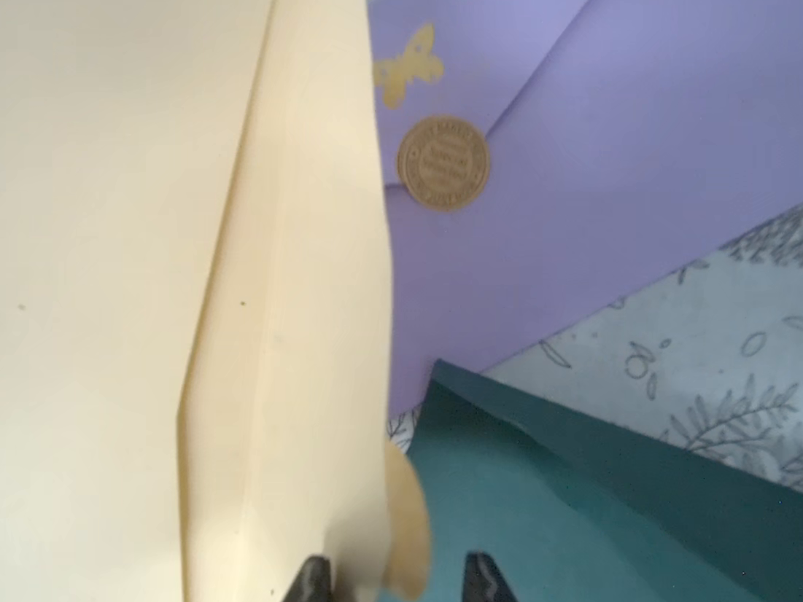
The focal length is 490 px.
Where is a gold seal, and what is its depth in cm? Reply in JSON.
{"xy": [443, 154], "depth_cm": 14.8}
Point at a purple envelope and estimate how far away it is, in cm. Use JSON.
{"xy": [643, 27], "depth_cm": 13.7}
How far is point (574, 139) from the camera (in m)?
0.141
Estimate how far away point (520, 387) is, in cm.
14.5
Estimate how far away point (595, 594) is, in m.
0.140
